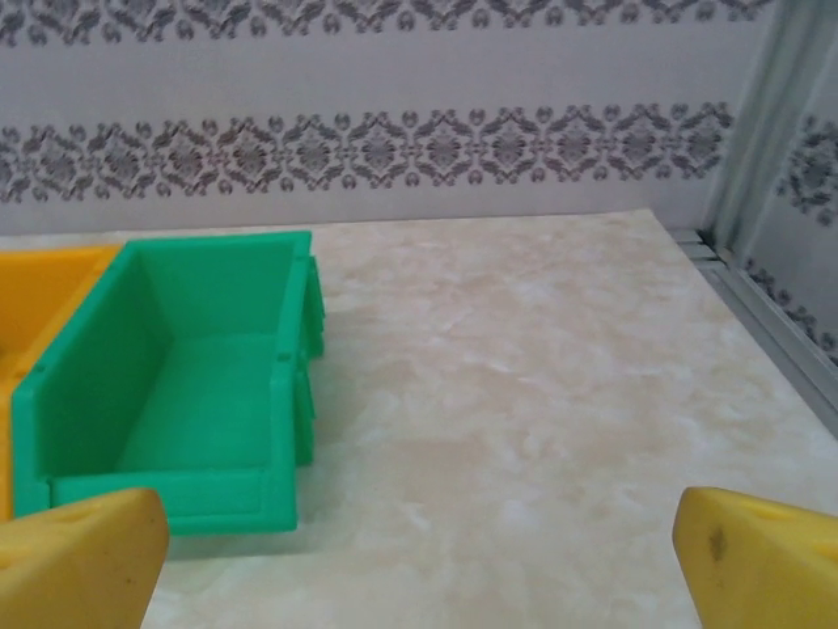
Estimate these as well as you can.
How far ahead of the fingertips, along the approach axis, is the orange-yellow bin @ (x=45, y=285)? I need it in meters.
Close to 0.241 meters.
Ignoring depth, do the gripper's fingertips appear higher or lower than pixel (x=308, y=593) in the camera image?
In the camera image, the gripper's fingertips appear higher than pixel (x=308, y=593).
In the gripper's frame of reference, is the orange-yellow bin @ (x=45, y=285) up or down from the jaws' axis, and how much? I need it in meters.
Move the gripper 0.051 meters down.
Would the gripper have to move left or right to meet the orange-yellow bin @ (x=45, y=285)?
Left!
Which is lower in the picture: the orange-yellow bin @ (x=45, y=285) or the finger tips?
The finger tips are lower in the picture.
